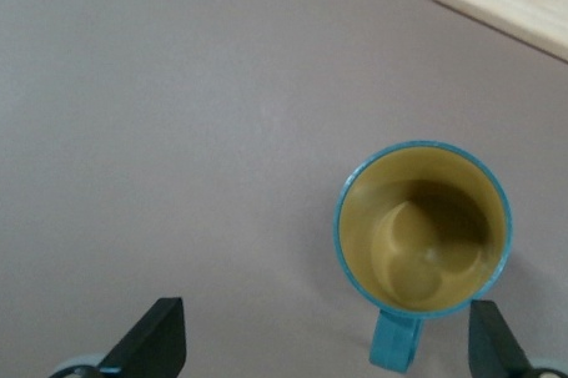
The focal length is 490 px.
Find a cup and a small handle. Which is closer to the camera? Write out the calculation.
Cup: at (423, 215), depth: about 31.7 cm
Small handle: at (396, 338), depth: about 21.9 cm
Comparison: 21.9 < 31.7
Closer: small handle
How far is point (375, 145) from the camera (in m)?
0.345
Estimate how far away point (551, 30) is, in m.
0.339
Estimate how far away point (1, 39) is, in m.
0.444
